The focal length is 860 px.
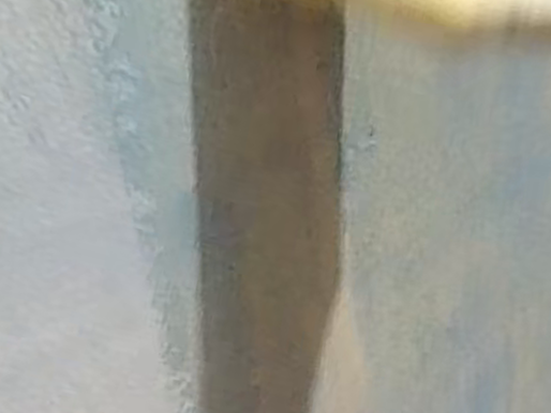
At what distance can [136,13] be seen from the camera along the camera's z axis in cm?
25.9

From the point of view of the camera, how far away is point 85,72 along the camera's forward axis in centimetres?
25.0

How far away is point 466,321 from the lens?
426 millimetres

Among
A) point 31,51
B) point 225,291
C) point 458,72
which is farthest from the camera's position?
point 458,72

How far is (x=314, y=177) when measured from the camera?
0.33 meters

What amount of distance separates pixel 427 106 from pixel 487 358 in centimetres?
15.8

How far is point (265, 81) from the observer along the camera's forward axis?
0.30 m

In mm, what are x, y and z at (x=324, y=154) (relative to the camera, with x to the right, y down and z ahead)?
(19, -19, 327)

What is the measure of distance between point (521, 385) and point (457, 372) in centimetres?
7.7

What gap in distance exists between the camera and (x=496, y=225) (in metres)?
0.43

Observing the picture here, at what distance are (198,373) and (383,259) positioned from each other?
0.10m

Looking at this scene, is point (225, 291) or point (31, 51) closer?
point (31, 51)

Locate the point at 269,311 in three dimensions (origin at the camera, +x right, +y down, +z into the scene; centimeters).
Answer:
(-0.2, 3.9, 32.1)

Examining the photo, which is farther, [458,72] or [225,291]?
[458,72]

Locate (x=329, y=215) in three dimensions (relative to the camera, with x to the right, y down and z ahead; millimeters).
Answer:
(21, 4, 335)

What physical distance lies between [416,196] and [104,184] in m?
0.16

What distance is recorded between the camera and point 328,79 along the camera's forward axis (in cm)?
32.0

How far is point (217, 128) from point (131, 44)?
0.136 feet

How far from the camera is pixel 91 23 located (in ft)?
0.82

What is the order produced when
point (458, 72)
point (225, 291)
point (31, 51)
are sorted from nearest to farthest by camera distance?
point (31, 51), point (225, 291), point (458, 72)

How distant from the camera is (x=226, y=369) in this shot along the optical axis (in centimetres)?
31.0

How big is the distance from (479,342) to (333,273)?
135 millimetres
